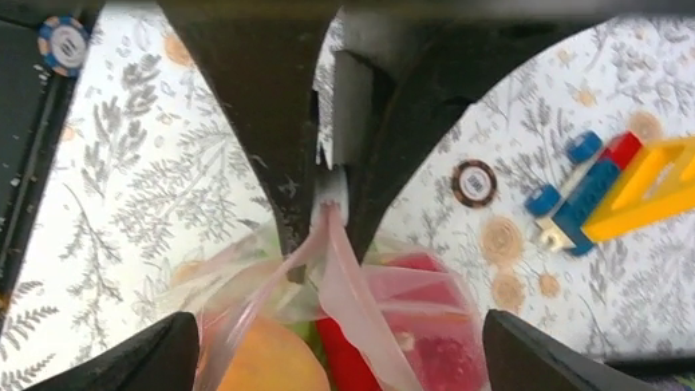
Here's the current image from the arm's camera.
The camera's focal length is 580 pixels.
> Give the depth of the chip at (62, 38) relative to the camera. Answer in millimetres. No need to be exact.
About 394 mm
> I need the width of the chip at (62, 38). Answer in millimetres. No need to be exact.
About 31 mm
